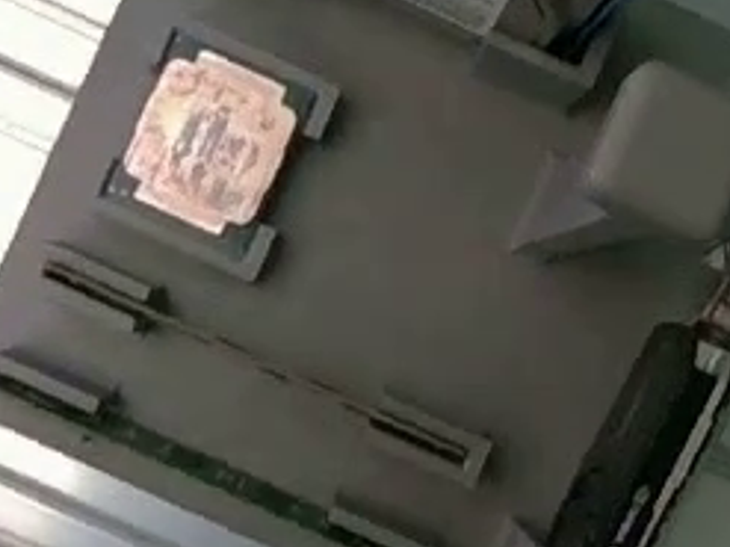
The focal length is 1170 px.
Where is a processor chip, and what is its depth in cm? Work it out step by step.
Location: (214, 125)
Edge pixels: (175, 216), (244, 69)
Apparent size = √((244 − 175)² + (216 − 69)²) = 162 px
Actual size ≈ 4.9 cm
Depth = focal length × actual size / apparent size = 1170 × 4.9 / 162 = 35.4 cm
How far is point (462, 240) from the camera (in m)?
0.362
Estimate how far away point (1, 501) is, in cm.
37.1
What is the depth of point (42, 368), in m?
0.354
